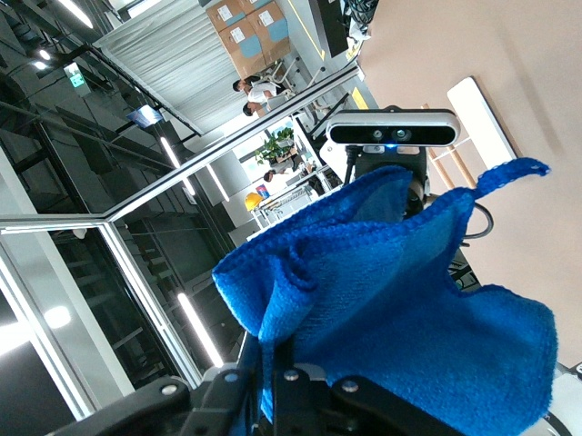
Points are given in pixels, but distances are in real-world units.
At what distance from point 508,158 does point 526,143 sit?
0.05m

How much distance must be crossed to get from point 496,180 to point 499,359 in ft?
0.27

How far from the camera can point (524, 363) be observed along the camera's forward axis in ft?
0.51

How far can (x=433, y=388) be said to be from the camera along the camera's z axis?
15.8cm

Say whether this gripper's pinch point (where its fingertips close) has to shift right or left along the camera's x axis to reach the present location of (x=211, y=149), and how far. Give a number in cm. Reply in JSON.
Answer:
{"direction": "left", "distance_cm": 28.5}

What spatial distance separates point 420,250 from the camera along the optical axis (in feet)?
0.51

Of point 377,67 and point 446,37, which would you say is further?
point 377,67

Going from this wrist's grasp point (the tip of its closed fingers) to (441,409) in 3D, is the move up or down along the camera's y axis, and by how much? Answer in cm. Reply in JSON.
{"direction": "down", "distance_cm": 2.5}

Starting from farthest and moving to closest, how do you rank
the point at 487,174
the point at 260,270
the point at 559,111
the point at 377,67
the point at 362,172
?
the point at 377,67
the point at 559,111
the point at 362,172
the point at 487,174
the point at 260,270

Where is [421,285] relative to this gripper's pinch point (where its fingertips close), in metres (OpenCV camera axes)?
(0.073, -0.028, 0.006)

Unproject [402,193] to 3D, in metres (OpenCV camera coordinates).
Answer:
(0.064, -0.015, 0.207)

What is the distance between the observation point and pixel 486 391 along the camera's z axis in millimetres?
154

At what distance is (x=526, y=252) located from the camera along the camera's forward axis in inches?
33.81

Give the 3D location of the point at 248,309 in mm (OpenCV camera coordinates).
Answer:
(-18, 37, 144)

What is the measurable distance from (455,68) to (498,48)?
0.468 ft

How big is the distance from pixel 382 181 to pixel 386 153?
11.2 cm

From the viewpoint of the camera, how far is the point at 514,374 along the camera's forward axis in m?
0.15

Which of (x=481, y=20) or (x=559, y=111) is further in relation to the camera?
(x=481, y=20)

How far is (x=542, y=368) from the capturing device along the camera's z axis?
0.501 feet

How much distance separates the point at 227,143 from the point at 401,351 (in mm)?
1188

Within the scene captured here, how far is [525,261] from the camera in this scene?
2.907 ft

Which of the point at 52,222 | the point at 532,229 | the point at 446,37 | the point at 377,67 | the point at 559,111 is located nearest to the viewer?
the point at 559,111

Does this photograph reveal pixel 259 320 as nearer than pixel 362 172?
Yes

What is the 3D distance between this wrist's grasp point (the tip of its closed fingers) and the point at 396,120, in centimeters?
19.6

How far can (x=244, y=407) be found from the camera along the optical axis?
10.8cm

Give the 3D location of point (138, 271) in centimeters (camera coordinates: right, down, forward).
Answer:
(-56.9, 19.1, 129.0)

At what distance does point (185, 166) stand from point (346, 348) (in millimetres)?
1237
